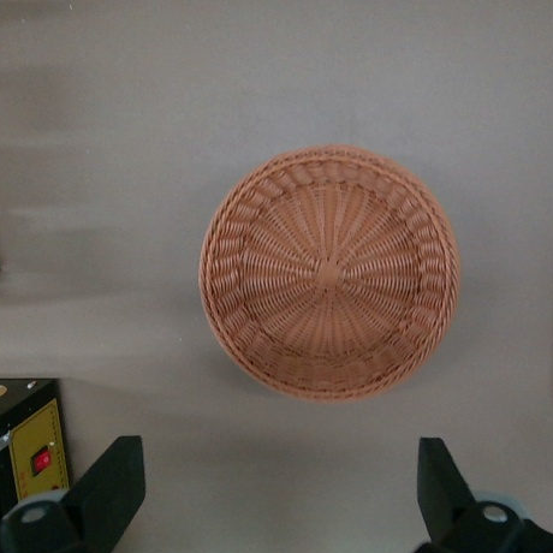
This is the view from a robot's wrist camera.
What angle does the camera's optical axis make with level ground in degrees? Around 79°
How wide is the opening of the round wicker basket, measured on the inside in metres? Around 0.27 meters
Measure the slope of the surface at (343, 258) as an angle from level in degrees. Around 1°
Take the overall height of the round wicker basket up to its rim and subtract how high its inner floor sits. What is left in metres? Around 0.05 meters
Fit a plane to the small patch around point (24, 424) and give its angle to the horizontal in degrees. Around 87°
